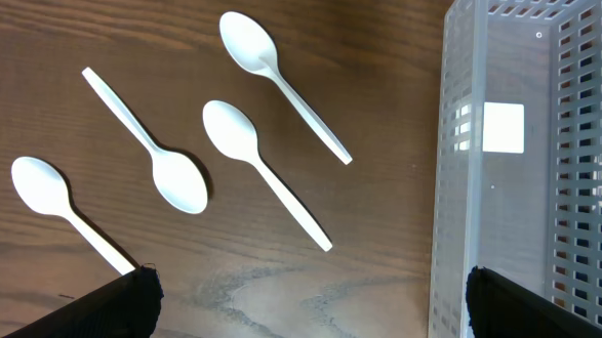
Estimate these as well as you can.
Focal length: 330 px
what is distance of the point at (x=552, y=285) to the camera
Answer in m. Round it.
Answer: 0.28
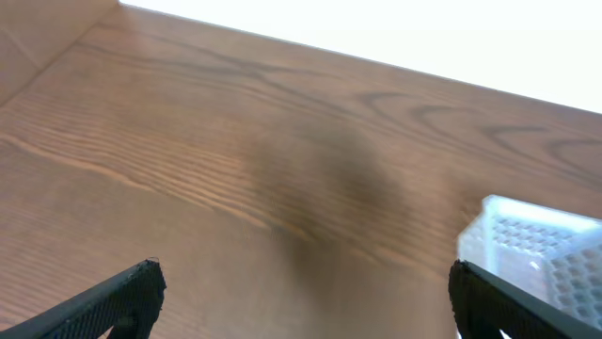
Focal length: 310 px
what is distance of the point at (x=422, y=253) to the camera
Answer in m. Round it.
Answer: 0.36
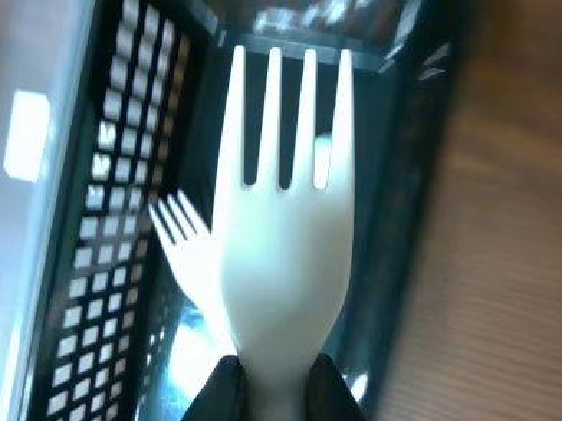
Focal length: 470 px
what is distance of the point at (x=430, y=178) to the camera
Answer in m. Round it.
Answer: 0.23
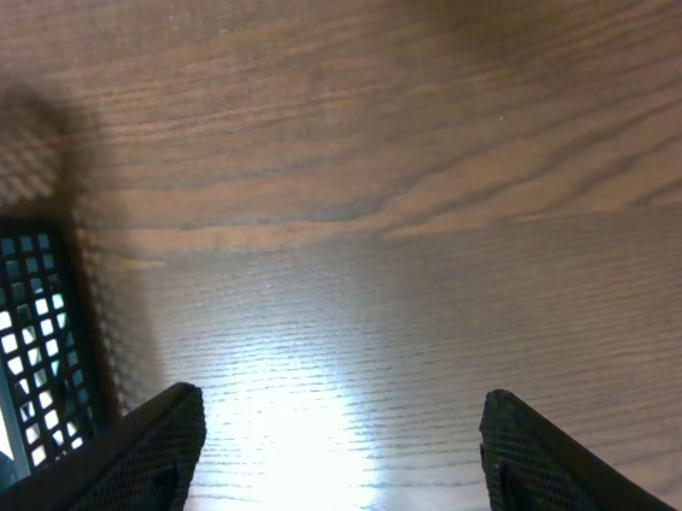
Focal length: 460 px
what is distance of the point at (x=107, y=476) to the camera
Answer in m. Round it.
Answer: 0.06
